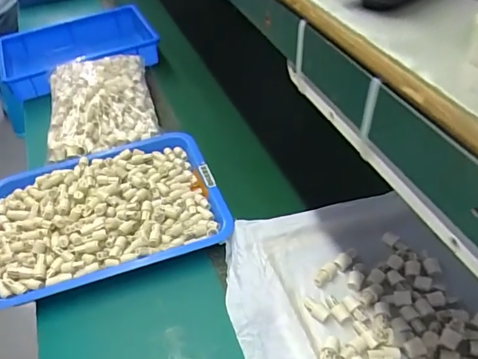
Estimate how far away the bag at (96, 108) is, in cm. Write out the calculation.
Edges: (49, 127), (159, 126)
True size ~ 25.8 cm
Size in pixels = sqrt((159 - 49)**2 + (127 - 126)**2) = 110 px
Focal length ~ 450 px
Depth = focal length * true size / size in pixels = 450 * 25.8 / 110 = 105.5 cm
